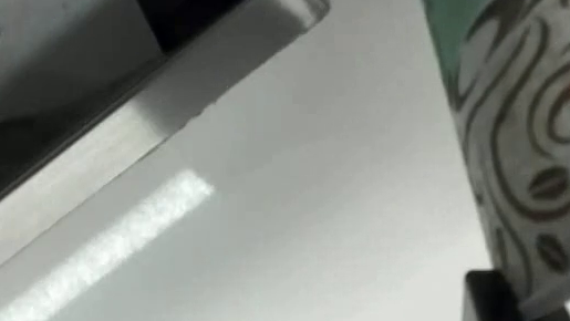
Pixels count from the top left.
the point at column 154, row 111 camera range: 0.265 meters
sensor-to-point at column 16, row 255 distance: 0.274 meters
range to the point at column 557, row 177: 0.128 meters
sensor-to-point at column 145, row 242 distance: 0.277 meters
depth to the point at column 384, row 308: 0.287 meters
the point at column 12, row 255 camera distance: 0.272 meters
